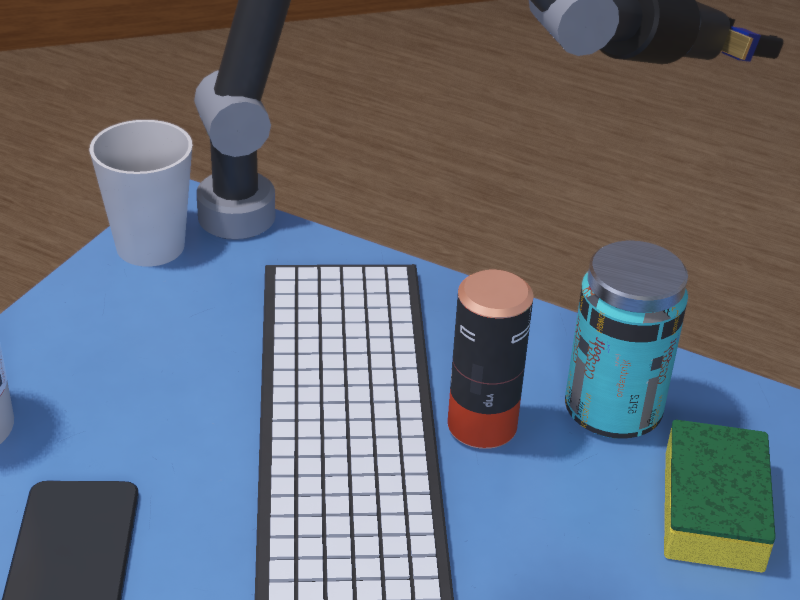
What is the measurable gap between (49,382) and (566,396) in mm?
401

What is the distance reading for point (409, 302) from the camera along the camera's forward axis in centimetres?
113.2

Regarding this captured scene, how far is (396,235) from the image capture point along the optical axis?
2633 millimetres

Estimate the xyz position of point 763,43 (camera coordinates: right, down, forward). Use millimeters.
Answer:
(336, -237, 1267)

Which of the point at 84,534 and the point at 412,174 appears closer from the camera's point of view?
the point at 84,534

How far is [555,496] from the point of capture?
0.989 meters

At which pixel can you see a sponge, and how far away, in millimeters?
(718, 496), 946 millimeters

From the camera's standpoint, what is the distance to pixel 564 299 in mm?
2496

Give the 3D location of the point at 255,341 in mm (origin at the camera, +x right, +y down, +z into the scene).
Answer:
(-117, 34, 1112)

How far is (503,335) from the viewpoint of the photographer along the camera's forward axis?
3.123ft

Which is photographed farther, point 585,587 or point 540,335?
point 540,335

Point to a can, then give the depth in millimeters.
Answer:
(489, 358), 964 millimeters

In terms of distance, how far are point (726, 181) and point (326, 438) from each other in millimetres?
1990

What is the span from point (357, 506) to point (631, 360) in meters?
0.222

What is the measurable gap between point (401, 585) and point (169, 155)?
1.542ft

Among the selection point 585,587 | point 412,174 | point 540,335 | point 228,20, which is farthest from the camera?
point 228,20

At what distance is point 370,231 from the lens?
264.0cm

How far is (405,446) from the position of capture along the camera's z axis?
3.279 feet

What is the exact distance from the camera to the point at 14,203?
2.669 metres
